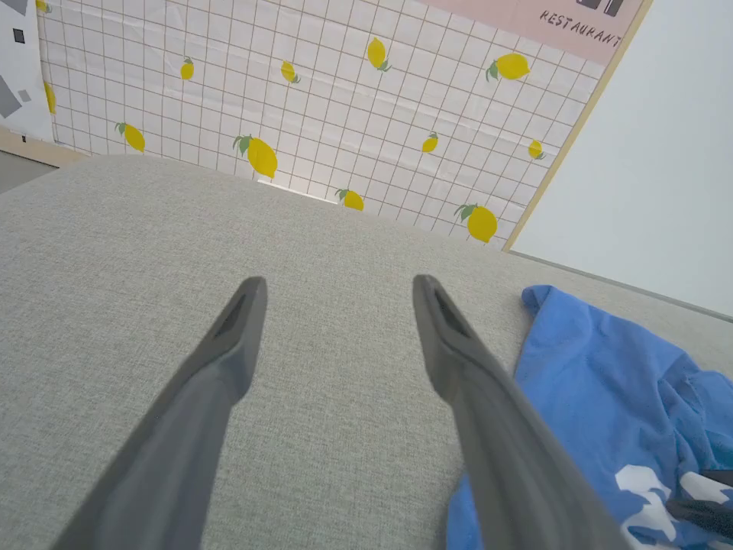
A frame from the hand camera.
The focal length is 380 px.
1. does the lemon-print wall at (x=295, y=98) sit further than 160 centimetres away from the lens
No
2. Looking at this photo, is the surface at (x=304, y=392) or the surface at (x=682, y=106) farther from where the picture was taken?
The surface at (x=682, y=106)
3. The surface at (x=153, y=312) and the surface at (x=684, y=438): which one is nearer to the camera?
The surface at (x=153, y=312)
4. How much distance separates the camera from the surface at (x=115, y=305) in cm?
Approx. 21.7 centimetres
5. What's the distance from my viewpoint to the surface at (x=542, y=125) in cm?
Approx. 84.9 centimetres
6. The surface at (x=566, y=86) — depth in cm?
Approx. 80.5 centimetres
